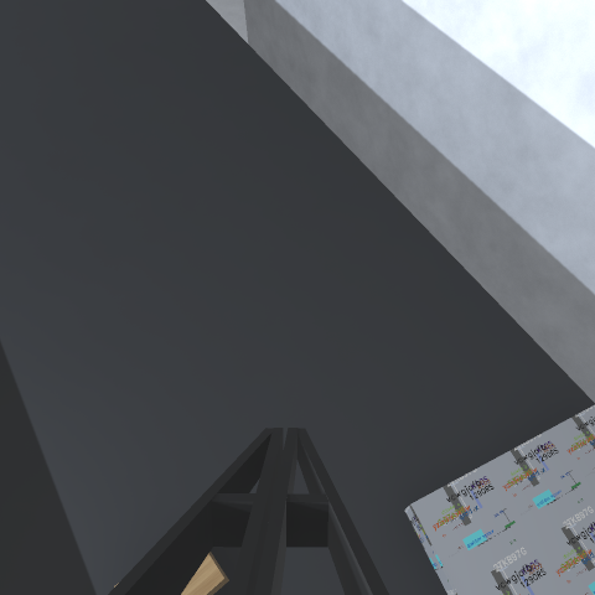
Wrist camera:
| the point at (44, 336) lateral offset from jaws (metres; count right as positive) | -0.197 |
| left or right from the fingertips to the point at (373, 427) | right |
| the point at (371, 355) offset from gripper (L/R) (metres; positive means right) | 0.037 |
| fingertips to the point at (371, 355) along approach axis (metres) | 0.243 |
